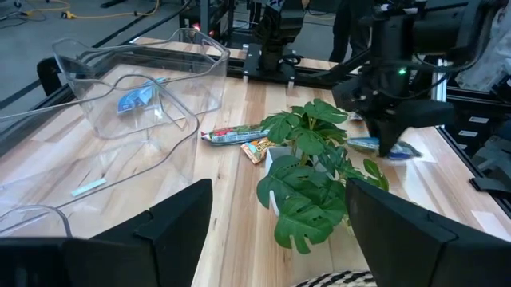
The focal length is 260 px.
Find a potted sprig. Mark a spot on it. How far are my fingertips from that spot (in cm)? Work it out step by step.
Where the fingertips would meet: pixel (281, 191), depth ≈ 11.0 cm
Potted sprig: pixel (304, 186), depth ≈ 24.2 cm
Forward = object depth - fingertip depth = 24.2 - 11.0 = 13.2 cm
Right of the fingertips ≈ 3.4 cm
Down from the fingertips ≈ 1.9 cm
Straight-line distance = √(forward² + right² + down²) = √(13.2² + 3.4² + 1.9²) = 13.8 cm
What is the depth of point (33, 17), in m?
3.160
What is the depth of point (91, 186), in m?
0.332
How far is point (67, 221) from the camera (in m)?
0.285
